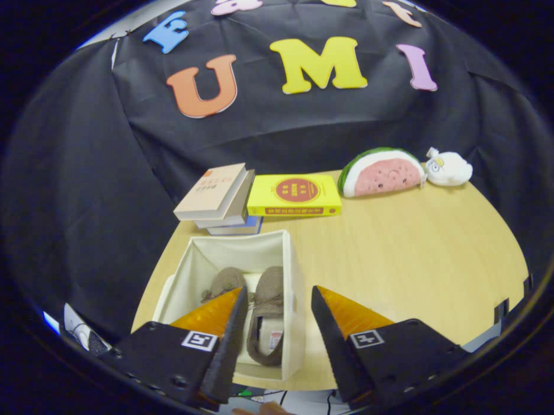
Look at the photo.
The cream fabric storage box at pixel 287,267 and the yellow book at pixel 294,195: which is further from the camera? yellow book
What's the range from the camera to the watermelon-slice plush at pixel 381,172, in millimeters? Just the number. 507
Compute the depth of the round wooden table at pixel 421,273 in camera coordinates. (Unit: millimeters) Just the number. 314
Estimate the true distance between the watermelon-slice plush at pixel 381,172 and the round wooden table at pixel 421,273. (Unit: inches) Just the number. 14
